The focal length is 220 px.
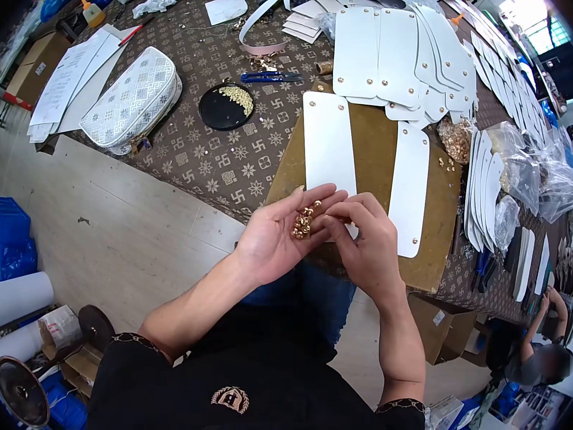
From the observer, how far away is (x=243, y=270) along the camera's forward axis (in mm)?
261

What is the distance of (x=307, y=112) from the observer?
0.355 metres

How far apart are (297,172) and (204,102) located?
0.706 feet

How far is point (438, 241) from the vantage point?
0.372 metres

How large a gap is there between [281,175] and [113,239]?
116.7 cm

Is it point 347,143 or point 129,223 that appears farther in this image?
point 129,223

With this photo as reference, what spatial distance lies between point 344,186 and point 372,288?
17.6 centimetres

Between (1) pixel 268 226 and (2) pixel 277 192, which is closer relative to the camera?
(1) pixel 268 226

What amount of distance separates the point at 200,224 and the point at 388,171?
0.909 metres

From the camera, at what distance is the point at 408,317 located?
0.264 m

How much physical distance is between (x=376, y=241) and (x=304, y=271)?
0.245m

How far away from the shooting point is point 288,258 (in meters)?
0.285

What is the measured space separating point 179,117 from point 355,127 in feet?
1.063

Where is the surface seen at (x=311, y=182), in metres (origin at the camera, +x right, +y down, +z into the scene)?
(0.041, -0.053, 0.351)

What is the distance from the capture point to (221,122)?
344 mm

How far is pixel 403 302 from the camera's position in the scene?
26.0cm

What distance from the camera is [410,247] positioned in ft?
1.182

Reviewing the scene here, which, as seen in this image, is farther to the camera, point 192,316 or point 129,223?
point 129,223

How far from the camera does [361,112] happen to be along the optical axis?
375 mm

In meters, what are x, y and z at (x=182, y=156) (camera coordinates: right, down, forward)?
(-0.179, -0.102, 0.339)

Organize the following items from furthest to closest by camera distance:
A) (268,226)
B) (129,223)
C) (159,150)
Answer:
1. (129,223)
2. (159,150)
3. (268,226)

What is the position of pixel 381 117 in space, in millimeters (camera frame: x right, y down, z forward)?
(190, -197, 381)

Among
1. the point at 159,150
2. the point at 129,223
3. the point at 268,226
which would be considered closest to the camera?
the point at 268,226
